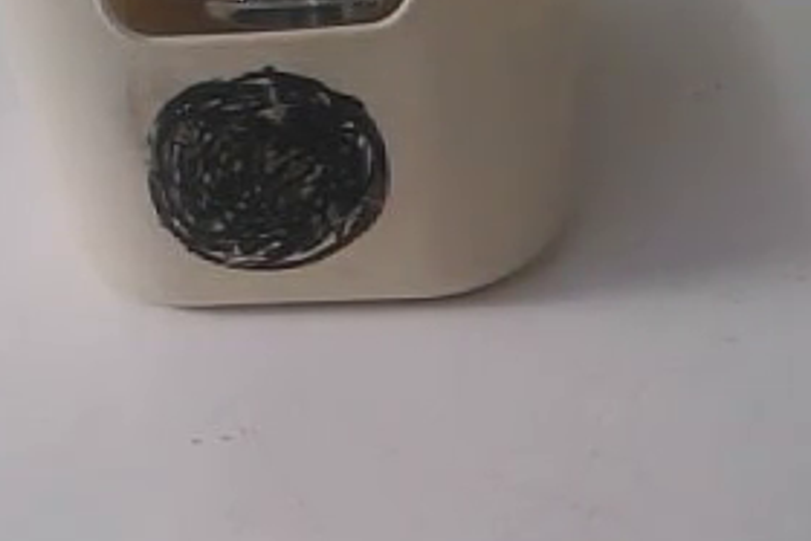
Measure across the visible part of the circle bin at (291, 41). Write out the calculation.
Physical span ≈ 15.4 cm
Edge pixels: (10, 52), (577, 52)
Span in pixels = 577 − 10 = 567 px
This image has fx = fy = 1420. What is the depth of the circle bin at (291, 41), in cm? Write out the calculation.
Distance from the camera = focal length × physical span ÷ span in pixels = 1420 × 15.4 ÷ 567 = 38.6 cm
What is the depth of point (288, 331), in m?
0.424
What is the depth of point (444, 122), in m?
0.378
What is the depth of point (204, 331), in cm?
42.9
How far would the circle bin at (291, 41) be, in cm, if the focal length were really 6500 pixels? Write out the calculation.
Distance from the camera = focal length × physical span ÷ span in pixels = 6500 × 15.4 ÷ 567 = 176.5 cm
